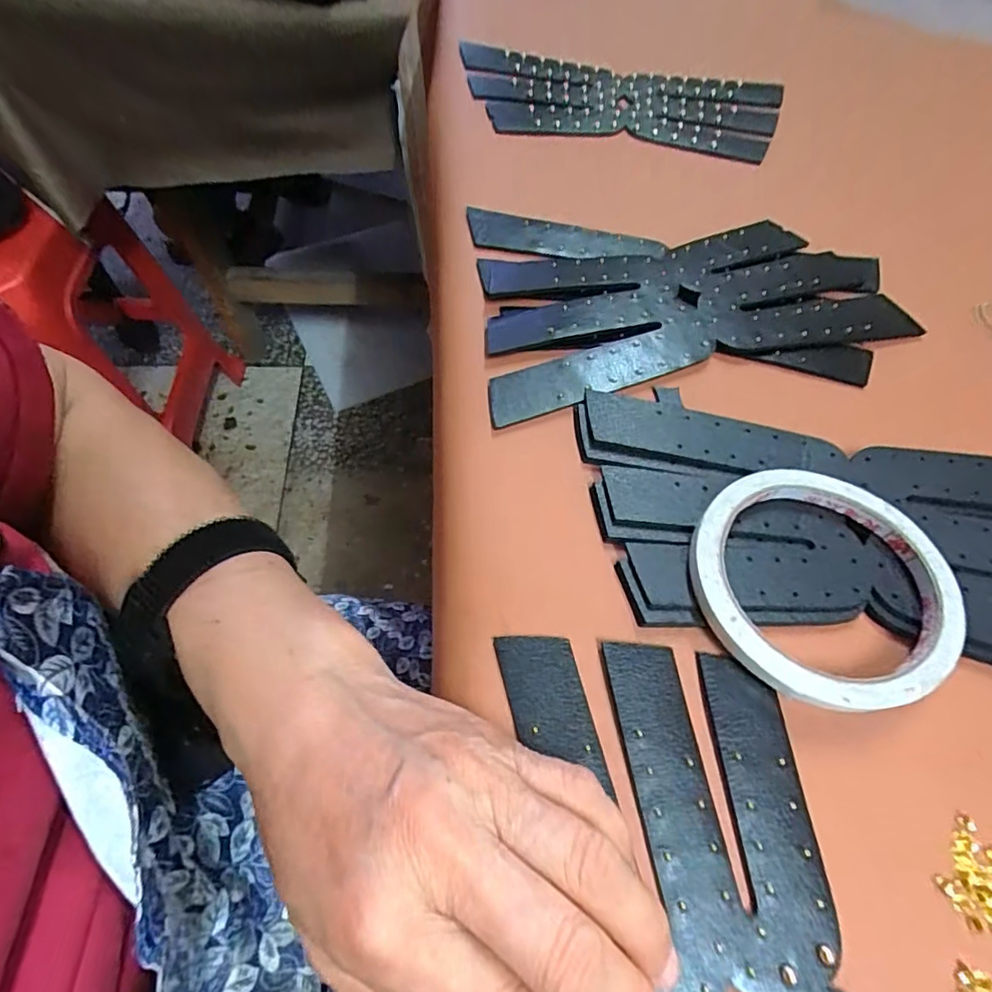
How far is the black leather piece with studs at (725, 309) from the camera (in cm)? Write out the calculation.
Opposite edges: (491, 380), (923, 332)
True span ≈ 23.1 cm
Apparent span = √((923 − 491)² + (380 − 332)²) = 435 px
Focal length ≈ 560 px
Distance from the camera = focal length × true span ÷ apparent span = 560 × 23.1 ÷ 435 = 29.7 cm
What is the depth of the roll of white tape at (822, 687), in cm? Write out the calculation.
Opposite edges: (692, 589), (960, 589)
True span ≈ 10.2 cm
Apparent span = 960 − 692 = 268 px
Distance from the camera = focal length × true span ÷ apparent span = 560 × 10.2 ÷ 268 = 21.3 cm
